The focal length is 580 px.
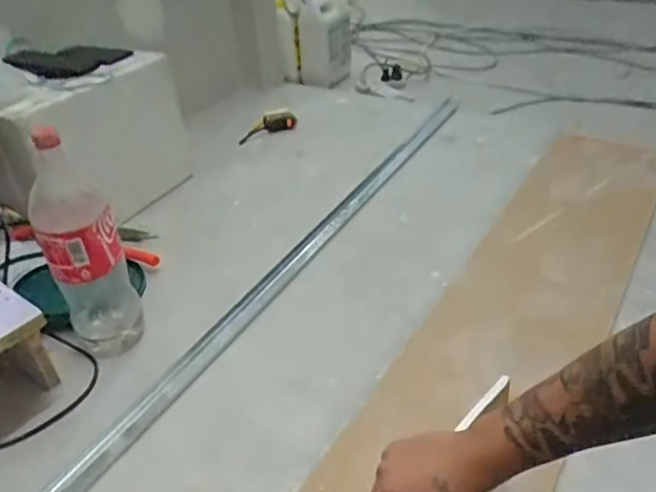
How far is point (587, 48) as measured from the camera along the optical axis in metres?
2.047

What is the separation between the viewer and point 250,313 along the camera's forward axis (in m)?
0.966

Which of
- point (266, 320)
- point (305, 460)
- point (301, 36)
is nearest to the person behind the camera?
point (305, 460)

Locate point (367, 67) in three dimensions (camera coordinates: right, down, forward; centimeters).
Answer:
(15.9, -71.6, 232.3)

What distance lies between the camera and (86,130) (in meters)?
1.070

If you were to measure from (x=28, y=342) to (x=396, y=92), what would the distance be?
55.95 inches

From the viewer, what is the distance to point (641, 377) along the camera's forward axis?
397 mm

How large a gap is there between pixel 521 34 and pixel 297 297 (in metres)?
1.290

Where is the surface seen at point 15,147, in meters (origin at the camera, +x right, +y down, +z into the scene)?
(-0.548, -0.173, 1.018)

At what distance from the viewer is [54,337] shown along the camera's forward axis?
34.98 inches

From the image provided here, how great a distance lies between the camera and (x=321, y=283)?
1031 millimetres

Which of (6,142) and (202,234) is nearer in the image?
(6,142)

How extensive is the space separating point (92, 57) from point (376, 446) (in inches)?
38.91

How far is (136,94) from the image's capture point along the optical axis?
113.5 centimetres

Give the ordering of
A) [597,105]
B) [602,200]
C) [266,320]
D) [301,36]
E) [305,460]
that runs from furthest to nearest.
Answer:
[301,36], [597,105], [602,200], [266,320], [305,460]

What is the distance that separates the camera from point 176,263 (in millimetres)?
1172

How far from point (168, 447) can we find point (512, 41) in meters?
1.731

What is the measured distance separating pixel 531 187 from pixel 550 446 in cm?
74.8

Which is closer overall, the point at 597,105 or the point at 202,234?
the point at 202,234

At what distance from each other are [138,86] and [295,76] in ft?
3.243

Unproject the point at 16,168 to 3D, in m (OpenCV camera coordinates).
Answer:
(-0.562, -0.140, 1.046)

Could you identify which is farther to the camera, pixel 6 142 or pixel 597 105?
pixel 597 105

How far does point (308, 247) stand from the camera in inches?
41.67
